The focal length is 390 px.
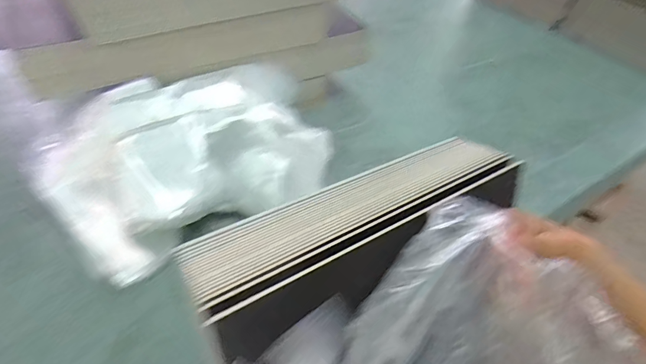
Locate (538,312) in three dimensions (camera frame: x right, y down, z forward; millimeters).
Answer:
(120, 72, 216)

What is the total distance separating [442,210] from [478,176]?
0.201ft

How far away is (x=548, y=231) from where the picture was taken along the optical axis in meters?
0.255

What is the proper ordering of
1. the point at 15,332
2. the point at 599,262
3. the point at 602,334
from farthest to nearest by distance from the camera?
the point at 15,332
the point at 599,262
the point at 602,334

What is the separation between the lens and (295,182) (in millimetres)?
458

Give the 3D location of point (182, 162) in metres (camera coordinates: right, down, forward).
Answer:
(-0.146, -0.020, 0.402)

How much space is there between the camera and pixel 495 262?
0.222 meters

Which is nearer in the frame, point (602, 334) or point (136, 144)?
point (602, 334)

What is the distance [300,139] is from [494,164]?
260mm

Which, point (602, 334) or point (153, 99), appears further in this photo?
point (153, 99)

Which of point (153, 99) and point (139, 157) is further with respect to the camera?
point (153, 99)

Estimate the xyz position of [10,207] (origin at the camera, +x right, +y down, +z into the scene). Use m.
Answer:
(-0.366, 0.030, 0.453)

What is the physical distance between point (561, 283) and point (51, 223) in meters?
0.498

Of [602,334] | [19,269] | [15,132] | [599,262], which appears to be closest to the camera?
[602,334]

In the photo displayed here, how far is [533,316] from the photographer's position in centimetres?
21.6

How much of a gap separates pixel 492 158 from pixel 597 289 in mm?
119

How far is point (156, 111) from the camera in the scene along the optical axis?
43.5 cm

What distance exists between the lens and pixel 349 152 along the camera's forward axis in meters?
0.577

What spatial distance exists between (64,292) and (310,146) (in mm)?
316

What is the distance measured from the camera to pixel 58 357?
360mm

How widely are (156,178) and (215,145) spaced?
0.073 meters

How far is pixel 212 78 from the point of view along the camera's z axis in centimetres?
46.3

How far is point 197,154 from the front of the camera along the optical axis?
1.346 ft
